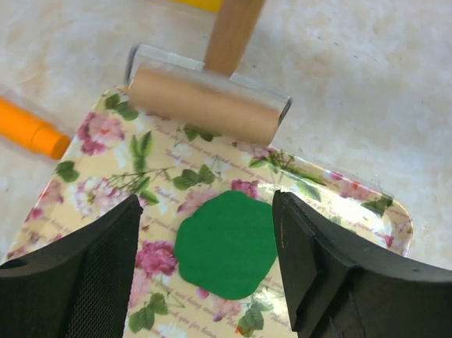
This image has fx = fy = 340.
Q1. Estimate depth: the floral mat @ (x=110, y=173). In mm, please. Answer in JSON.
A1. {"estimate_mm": 307}

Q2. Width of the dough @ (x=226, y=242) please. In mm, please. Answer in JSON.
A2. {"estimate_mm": 83}

